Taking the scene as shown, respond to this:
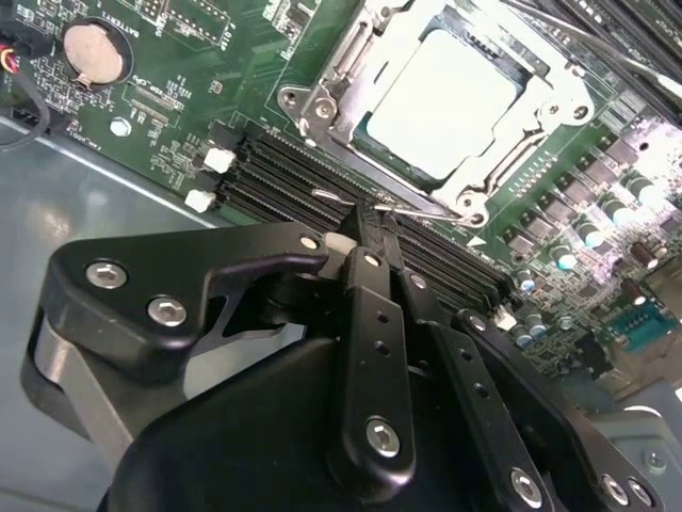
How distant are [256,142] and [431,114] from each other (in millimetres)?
67

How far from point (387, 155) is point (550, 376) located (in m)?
0.17

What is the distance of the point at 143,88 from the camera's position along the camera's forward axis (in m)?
0.16

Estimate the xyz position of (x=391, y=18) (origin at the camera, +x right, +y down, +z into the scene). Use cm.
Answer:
(1.7, -7.7, 13.7)

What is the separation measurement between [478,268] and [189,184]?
136 millimetres

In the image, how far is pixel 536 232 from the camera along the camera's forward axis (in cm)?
18.1

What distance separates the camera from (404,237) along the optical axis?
0.19m

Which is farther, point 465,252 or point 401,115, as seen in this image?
point 465,252

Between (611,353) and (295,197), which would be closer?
(295,197)

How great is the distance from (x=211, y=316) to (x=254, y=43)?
4.12 inches

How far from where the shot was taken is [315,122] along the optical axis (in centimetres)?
16.0

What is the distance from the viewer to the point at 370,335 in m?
0.08

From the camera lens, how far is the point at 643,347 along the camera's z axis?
0.691 ft

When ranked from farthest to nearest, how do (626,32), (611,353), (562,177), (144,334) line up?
(611,353), (562,177), (626,32), (144,334)

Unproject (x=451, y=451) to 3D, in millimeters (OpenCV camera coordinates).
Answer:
(20, 35, 74)

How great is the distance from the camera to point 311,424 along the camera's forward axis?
67 mm

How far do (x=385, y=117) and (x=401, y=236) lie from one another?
5.5cm

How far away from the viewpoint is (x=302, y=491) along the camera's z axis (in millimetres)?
57

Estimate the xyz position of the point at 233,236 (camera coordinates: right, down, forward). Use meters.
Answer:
(-0.024, -0.004, 0.097)

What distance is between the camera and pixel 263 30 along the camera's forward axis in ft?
0.48

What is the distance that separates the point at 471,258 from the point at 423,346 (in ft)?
0.35

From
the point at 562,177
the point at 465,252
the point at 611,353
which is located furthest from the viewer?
the point at 611,353

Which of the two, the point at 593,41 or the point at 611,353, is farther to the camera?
the point at 611,353
